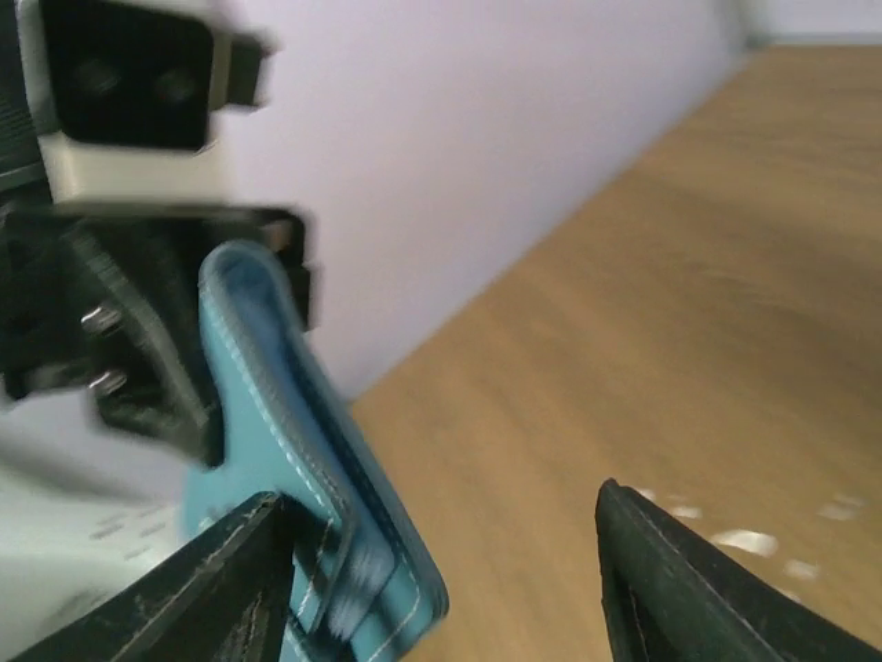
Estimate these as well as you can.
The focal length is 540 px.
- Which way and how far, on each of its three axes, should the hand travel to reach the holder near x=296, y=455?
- 2.5 cm left, 1.3 cm up, 0.2 cm forward.
